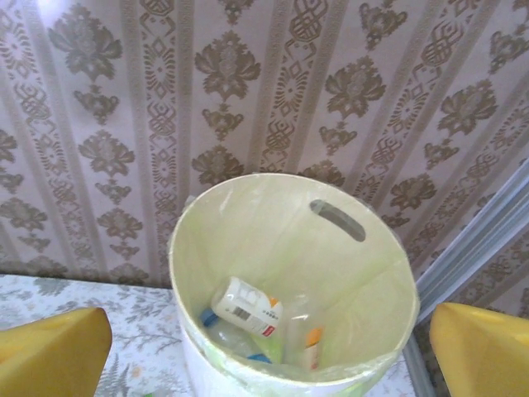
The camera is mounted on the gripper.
### Does shifting the gripper rightward move it away from the white-labelled bottle located at (248, 306)?
Options: No | Yes
Yes

### Take the white-labelled bottle located at (248, 306) as the reference point: in the frame, is the bin located at (248, 223) up or down from it?
Options: down | up
up

### From the camera's view, is the bin located at (248, 223) positioned to the right of the gripper?
Options: Yes | No
No

